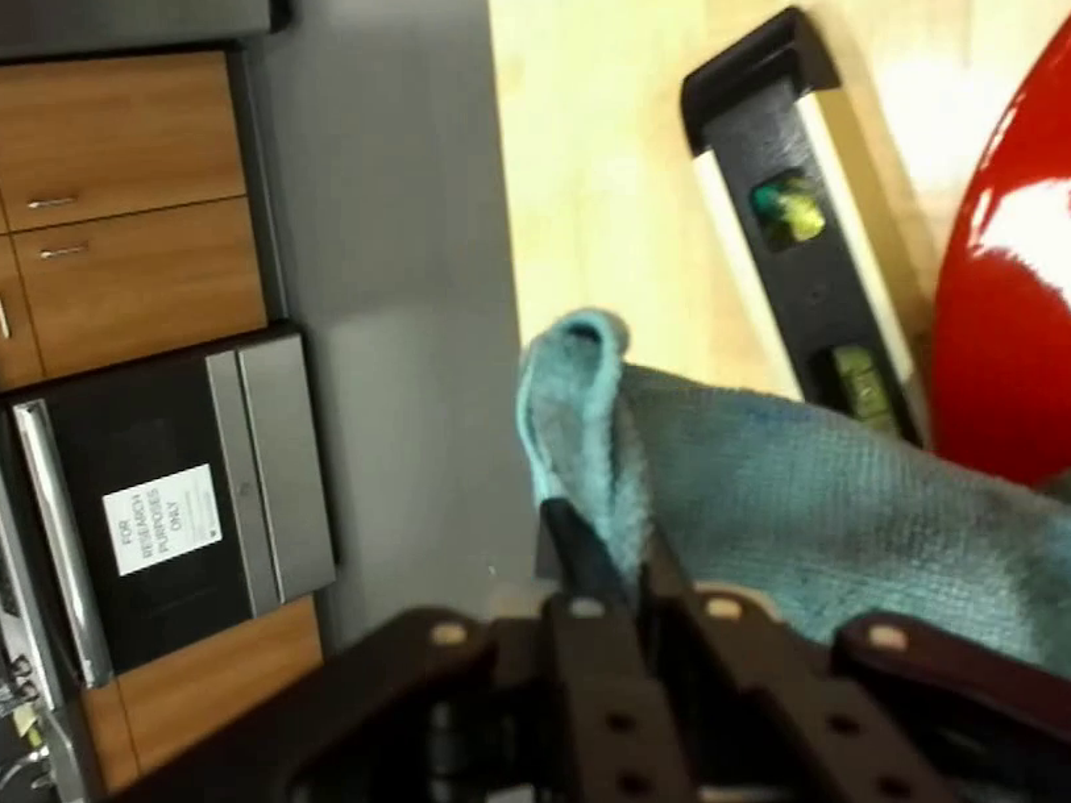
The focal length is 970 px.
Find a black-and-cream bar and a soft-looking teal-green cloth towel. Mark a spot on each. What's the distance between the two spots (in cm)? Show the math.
Black-and-cream bar: at (808, 237), depth: about 26.6 cm
Soft-looking teal-green cloth towel: at (847, 520), depth: about 17.6 cm
Gap across the image: about 7.8 cm
Depth gap = 26.6 - 17.6 = 9.0 cm
Distance = sqrt(gap across the image^2 + depth gap^2) = sqrt(7.8^2 + 9.0^2) = 11.9 cm
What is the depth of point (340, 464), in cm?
260.9
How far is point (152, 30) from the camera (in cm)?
209.0
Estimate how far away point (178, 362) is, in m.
2.343
